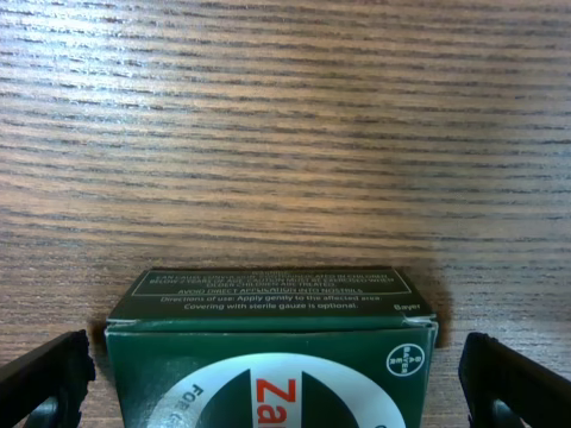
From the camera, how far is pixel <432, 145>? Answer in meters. 0.088 m
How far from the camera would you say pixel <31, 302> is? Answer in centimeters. 9.8 cm
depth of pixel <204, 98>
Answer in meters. 0.084 m
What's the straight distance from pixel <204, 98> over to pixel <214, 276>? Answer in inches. 1.6 in
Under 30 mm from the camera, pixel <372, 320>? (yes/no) no
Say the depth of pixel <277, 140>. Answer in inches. 3.4 in
